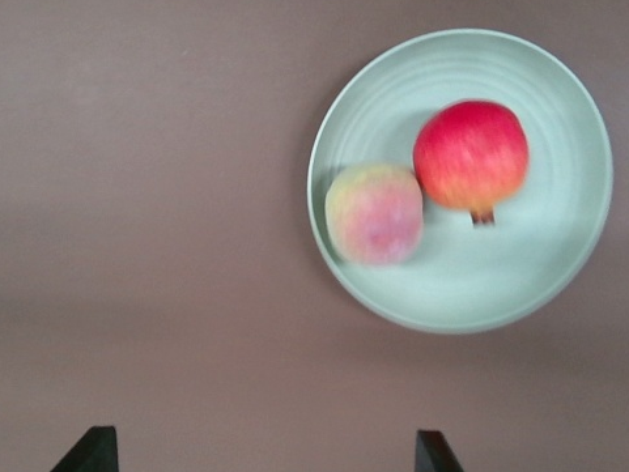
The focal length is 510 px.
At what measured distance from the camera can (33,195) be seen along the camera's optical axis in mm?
422

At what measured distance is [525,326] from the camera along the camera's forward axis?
419mm

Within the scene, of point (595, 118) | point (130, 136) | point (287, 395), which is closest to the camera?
point (595, 118)

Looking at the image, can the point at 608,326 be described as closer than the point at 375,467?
Yes

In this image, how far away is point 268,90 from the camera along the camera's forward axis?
1.320 ft

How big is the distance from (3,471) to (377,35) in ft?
1.690

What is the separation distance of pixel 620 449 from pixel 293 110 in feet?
1.301

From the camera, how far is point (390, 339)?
1.401 feet

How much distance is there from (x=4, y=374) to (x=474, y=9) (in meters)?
0.504

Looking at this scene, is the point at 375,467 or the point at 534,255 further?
the point at 375,467

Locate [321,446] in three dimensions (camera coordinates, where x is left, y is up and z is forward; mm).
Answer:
(-6, -188, 443)

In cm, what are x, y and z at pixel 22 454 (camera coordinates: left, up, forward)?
(27.5, -20.6, 45.8)

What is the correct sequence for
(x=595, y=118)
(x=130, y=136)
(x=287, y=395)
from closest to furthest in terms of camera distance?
(x=595, y=118)
(x=130, y=136)
(x=287, y=395)

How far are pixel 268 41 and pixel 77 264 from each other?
0.805ft

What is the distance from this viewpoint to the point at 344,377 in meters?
0.433

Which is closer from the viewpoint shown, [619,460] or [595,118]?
[595,118]

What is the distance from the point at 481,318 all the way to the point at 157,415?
0.295 m

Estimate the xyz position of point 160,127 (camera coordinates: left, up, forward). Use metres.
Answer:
(0.125, 0.087, 0.410)

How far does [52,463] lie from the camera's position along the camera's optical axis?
0.459 meters

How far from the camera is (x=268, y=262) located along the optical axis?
1.383 ft

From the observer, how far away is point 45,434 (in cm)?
45.5

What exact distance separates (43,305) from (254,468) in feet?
0.781

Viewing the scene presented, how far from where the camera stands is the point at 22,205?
0.424 m
